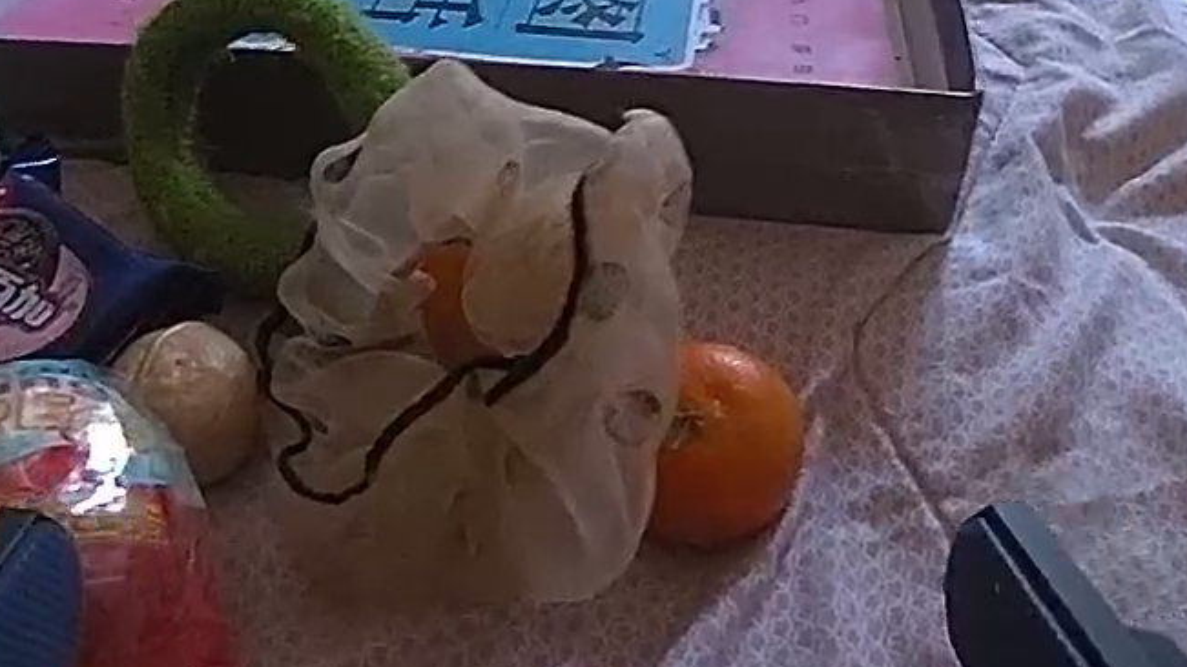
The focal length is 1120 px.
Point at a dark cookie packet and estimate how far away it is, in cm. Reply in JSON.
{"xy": [15, 288], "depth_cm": 22.0}
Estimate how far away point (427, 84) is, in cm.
18.6
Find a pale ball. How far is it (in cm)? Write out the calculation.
Position in the image: (192, 374)
Endpoints: (153, 334), (252, 453)
Apparent span = √((252 − 153)² + (453 − 334)²) = 155 px
Real span ≈ 3.0 cm
Distance = focal length × real span ÷ apparent span = 1120 × 3.0 ÷ 155 = 21.7 cm
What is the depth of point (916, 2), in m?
0.324
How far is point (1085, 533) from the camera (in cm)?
18.5
